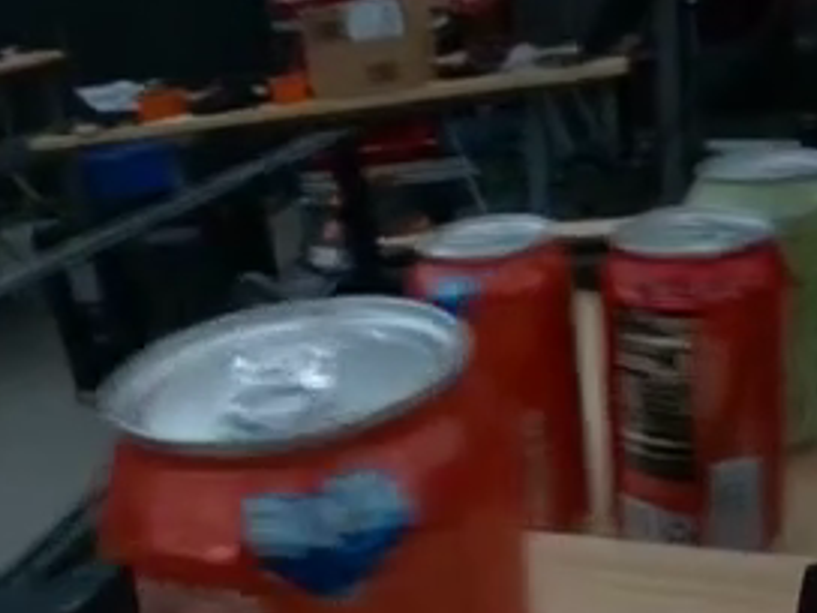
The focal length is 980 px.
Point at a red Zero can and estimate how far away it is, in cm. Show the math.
Location: (695, 265)
Opposite edges: (608, 378), (782, 378)
Apparent size = 782 − 608 = 174 px
Real size ≈ 5.9 cm
Depth = focal length × real size ÷ apparent size = 980 × 5.9 ÷ 174 = 33.2 cm
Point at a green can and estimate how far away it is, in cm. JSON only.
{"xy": [782, 181], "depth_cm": 38.5}
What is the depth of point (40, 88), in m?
3.63
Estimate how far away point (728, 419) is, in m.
0.33
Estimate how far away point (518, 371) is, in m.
0.36
